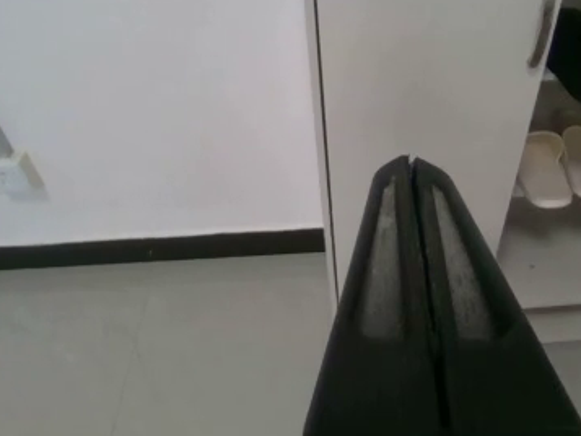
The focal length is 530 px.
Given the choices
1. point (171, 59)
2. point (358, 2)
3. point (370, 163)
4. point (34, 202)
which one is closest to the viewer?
point (358, 2)

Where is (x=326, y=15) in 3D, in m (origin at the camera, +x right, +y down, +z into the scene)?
(0.035, -0.197, 0.512)

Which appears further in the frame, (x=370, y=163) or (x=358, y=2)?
(x=370, y=163)

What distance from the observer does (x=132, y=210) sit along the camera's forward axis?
3.811ft

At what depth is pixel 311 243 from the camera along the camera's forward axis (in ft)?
3.939

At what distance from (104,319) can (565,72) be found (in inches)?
39.14

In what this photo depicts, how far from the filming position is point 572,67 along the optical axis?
0.628 m

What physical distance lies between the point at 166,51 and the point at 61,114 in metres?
0.241

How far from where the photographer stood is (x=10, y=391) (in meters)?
1.112

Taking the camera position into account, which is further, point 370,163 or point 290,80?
point 290,80

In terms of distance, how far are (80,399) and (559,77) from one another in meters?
0.998

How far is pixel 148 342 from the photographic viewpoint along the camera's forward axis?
1.135m

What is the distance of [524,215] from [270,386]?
0.608 metres

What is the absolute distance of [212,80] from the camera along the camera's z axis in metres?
0.925

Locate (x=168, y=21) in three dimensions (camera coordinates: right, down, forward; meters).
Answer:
(-0.187, -0.307, 0.855)

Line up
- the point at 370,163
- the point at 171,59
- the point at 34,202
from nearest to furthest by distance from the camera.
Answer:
the point at 370,163 < the point at 171,59 < the point at 34,202

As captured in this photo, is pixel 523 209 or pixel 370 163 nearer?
pixel 370 163

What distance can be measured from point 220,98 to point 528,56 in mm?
552

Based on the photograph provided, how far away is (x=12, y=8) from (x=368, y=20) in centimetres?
61.2

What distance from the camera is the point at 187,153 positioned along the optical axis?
1044 millimetres

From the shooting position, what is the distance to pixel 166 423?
1022 mm

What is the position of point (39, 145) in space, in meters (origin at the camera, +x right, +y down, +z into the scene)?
(-0.452, -0.134, 1.045)

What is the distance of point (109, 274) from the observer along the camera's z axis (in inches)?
49.24
